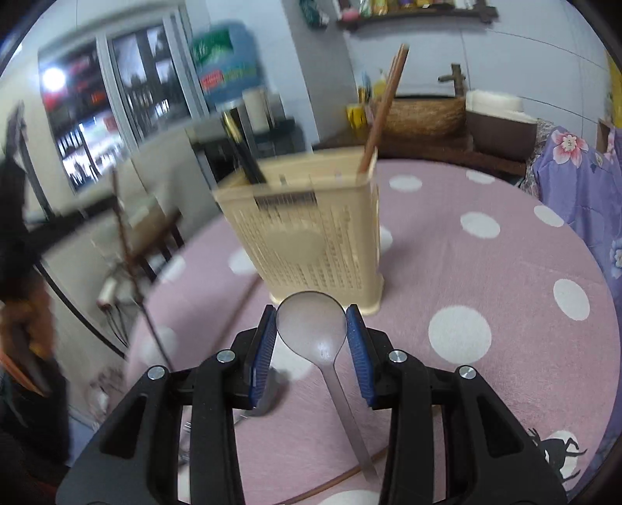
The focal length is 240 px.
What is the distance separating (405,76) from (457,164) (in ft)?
1.98

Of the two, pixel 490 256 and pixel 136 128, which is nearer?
pixel 490 256

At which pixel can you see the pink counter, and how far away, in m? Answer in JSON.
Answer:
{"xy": [486, 272], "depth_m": 0.240}

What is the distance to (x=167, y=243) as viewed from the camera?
61.1 cm

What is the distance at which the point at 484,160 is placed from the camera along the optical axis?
1.697ft

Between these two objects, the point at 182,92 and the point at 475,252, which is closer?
the point at 475,252

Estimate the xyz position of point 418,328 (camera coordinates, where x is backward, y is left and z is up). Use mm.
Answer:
(-219, -110, -79)

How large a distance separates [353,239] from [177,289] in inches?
13.03

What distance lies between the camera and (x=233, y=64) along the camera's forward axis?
2.301 feet

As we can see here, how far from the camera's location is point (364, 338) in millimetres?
93

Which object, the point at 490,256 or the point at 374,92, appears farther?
the point at 374,92

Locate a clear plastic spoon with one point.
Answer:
(315, 330)

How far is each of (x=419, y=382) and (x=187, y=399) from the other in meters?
0.08

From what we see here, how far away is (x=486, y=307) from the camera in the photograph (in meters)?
0.21

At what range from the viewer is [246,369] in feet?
0.24

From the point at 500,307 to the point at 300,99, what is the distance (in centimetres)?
98.5

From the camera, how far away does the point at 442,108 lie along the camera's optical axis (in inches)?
22.20

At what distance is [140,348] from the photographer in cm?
27.4

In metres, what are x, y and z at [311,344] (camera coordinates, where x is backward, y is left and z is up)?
(-0.125, 0.000, -0.052)
